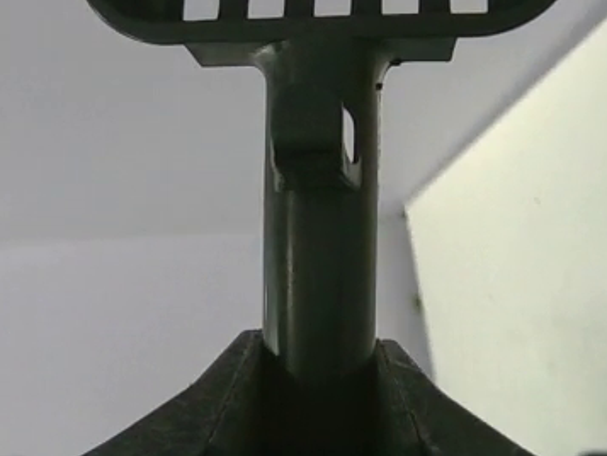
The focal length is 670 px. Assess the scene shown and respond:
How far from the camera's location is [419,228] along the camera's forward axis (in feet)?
3.238

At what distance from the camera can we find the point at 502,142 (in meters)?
0.760

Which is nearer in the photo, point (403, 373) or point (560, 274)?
point (403, 373)

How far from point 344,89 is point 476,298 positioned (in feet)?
2.415

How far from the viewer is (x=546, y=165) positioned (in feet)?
2.222

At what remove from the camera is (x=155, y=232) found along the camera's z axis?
3.244ft

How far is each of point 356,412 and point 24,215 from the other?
82.1 centimetres

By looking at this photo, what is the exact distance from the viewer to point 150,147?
2.399 feet

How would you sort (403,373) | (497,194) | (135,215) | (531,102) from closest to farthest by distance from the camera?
(403,373) → (531,102) → (497,194) → (135,215)

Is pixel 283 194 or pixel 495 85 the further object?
pixel 495 85

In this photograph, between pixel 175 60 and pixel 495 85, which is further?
pixel 495 85

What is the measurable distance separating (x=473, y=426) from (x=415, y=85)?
2.047 feet

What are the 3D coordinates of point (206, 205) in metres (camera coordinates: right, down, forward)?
(-0.129, -0.030, 0.907)

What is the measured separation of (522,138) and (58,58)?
1.528 feet

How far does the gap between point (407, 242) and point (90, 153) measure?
0.539 meters

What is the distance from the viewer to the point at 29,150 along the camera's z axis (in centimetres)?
69.7

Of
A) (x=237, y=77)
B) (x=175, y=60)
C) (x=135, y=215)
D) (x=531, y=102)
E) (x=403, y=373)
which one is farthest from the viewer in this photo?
(x=135, y=215)

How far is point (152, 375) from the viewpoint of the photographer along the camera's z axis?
92.2cm

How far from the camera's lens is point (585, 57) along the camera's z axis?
2.024ft

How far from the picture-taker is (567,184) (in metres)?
0.646

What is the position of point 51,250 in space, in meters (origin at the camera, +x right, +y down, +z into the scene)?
(-0.350, 0.033, 0.947)

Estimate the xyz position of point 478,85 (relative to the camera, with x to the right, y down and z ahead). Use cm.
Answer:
(18.3, -14.8, 69.9)

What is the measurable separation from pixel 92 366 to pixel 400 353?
0.853m
